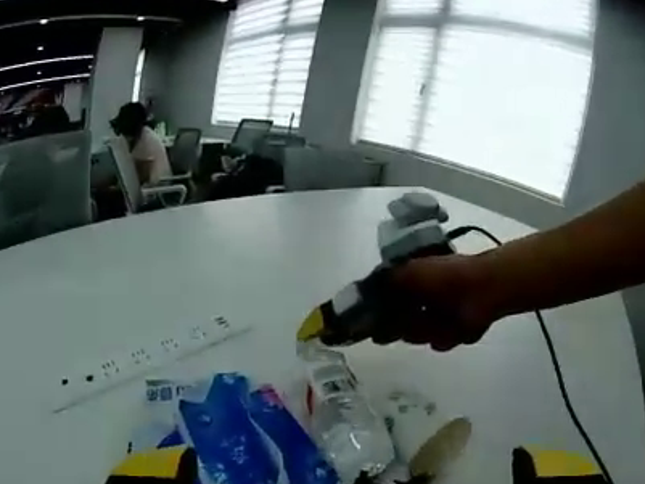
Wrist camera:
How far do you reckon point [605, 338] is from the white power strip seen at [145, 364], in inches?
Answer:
That's roughly 30.2in.
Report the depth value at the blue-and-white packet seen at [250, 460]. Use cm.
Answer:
22.5cm.
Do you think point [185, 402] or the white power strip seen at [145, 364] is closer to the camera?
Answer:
Point [185, 402], I think.
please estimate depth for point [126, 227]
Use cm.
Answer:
That's 77.1cm.
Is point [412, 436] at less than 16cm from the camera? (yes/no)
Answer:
no
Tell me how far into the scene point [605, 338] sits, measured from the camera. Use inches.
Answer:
Looks like 18.5in.
